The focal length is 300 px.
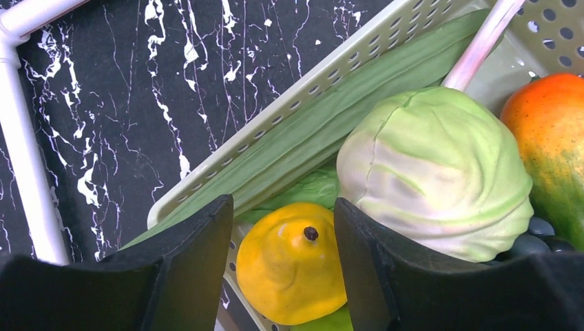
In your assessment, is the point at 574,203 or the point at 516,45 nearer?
the point at 574,203

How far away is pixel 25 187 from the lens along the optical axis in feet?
1.043

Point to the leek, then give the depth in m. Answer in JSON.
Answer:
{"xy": [331, 132], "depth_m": 0.182}

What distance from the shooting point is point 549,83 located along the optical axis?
0.174 metres

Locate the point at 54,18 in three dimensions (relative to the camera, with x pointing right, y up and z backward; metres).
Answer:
(-0.246, 0.158, -0.311)

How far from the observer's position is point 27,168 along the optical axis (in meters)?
0.319

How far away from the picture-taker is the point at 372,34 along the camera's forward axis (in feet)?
0.540

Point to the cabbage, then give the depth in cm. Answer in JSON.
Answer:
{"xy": [434, 169], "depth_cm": 11.8}

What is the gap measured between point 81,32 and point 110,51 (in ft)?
0.145

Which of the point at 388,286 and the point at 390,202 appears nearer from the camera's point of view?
the point at 388,286

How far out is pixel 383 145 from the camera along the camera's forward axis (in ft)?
0.422

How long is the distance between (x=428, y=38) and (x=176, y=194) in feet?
0.610

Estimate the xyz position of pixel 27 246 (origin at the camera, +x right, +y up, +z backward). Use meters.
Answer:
(-0.312, -0.094, -0.355)

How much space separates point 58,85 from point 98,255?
0.635 ft

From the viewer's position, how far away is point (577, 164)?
0.161 meters

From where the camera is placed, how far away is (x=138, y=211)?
30.8cm

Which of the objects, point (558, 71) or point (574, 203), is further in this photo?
point (558, 71)

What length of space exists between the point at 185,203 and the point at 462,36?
0.198m

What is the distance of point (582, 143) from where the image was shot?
160 millimetres
